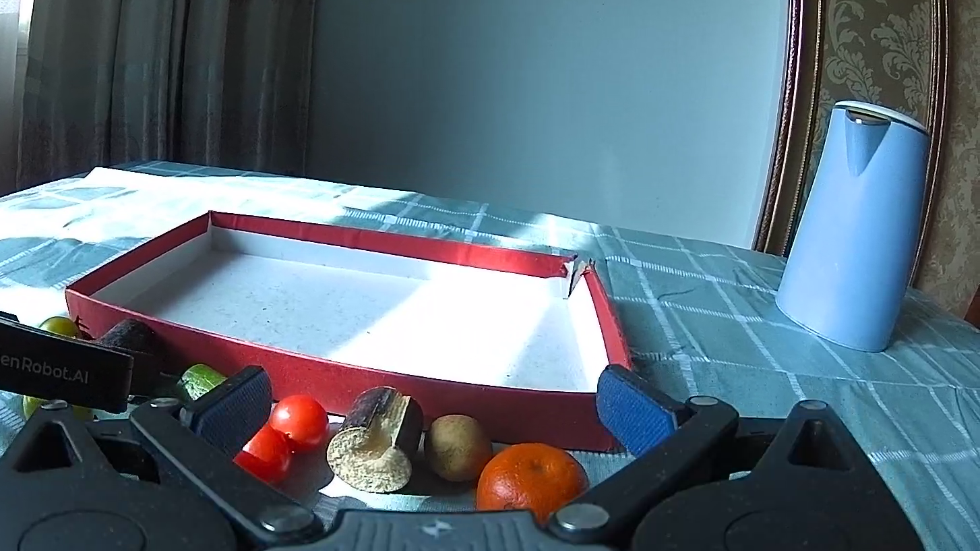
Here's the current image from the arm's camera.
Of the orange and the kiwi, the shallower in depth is the orange.
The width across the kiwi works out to 28 mm.
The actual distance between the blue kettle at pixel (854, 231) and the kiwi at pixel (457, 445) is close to 422 mm.
